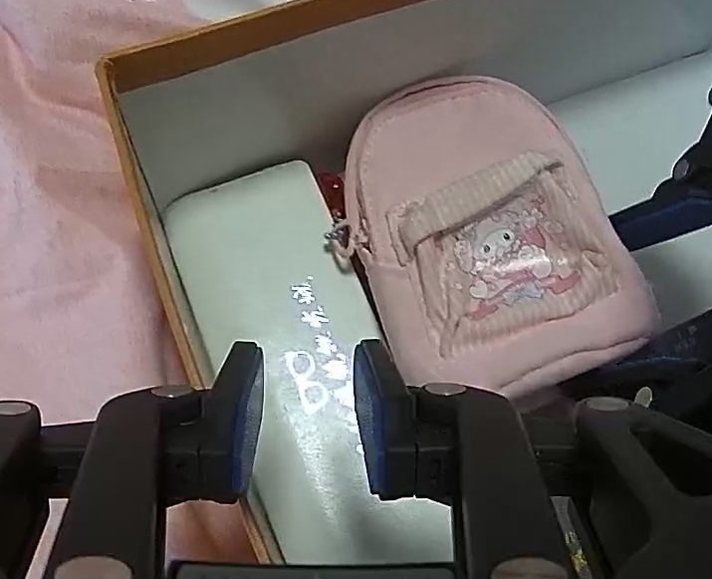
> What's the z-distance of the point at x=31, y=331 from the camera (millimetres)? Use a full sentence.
The estimated depth of the point at x=31, y=331 from the camera is 241 mm.
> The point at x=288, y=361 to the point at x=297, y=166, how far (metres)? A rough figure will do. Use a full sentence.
Going straight from the point at x=288, y=361 to the point at x=297, y=166 covers 0.07 m.
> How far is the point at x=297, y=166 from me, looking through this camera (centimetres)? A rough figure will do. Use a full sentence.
The distance between the lens and the point at x=297, y=166 is 27 cm.
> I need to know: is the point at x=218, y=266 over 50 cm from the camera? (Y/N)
N
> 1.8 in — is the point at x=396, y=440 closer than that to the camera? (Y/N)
N
